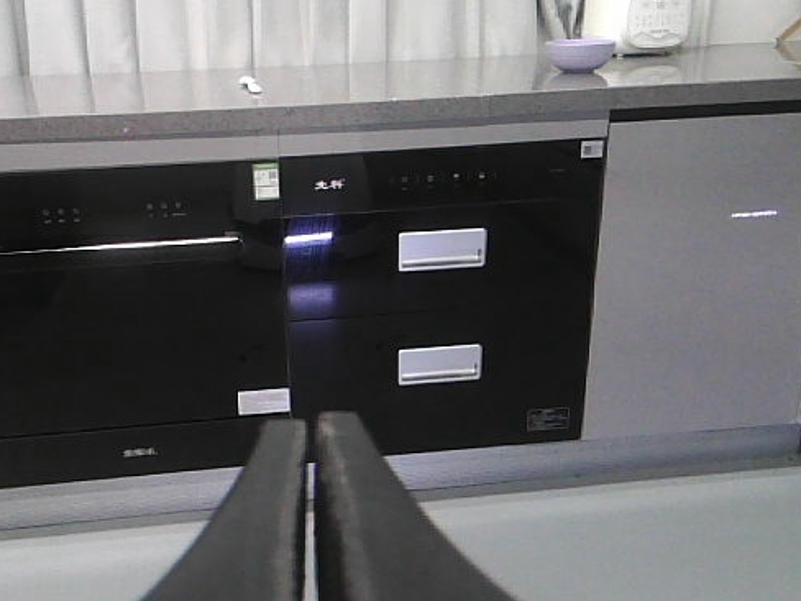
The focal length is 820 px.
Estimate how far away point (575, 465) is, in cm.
173.3
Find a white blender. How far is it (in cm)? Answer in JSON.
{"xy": [639, 0], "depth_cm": 180.3}
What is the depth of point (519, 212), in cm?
150.7
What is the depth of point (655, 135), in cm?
147.4
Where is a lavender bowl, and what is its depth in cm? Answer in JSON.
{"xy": [576, 55], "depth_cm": 158.3}
